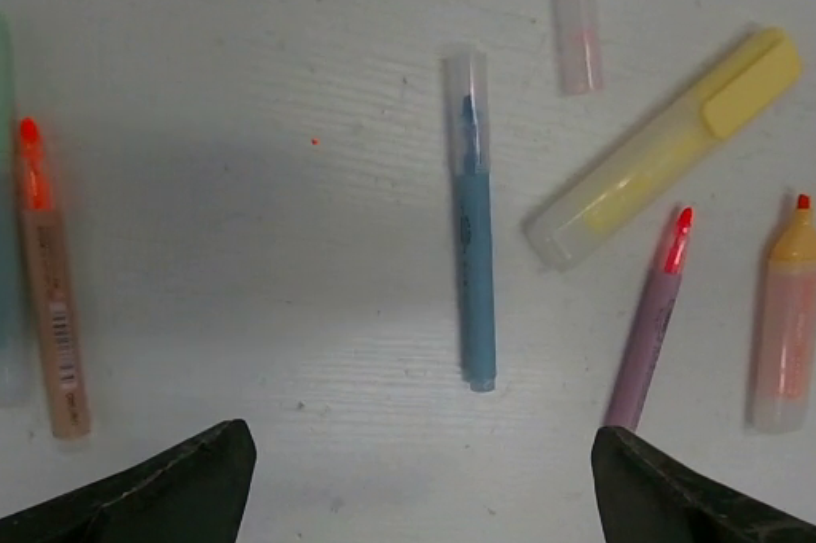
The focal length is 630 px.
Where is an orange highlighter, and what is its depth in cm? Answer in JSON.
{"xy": [45, 249], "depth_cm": 19.1}
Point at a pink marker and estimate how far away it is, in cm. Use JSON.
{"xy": [665, 281], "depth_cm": 24.6}
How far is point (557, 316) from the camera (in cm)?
24.8
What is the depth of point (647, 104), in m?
0.23
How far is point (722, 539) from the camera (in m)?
0.08
